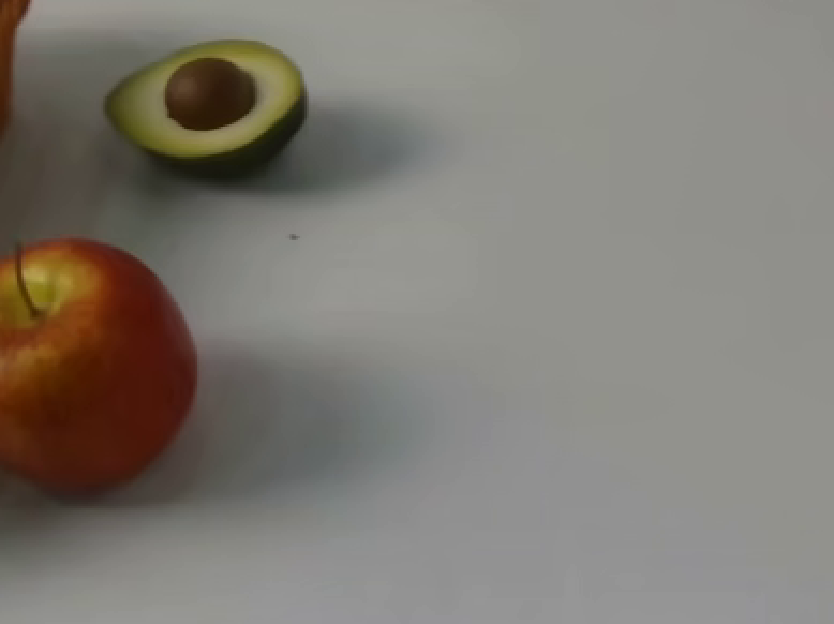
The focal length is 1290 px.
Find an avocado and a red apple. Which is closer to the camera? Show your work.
Avocado: pixel (211, 106), depth: about 53.9 cm
Red apple: pixel (65, 363), depth: about 40.9 cm
Comparison: 40.9 < 53.9
Closer: red apple
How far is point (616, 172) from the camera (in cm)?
56.3
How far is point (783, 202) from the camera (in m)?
0.547
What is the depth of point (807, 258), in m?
0.525
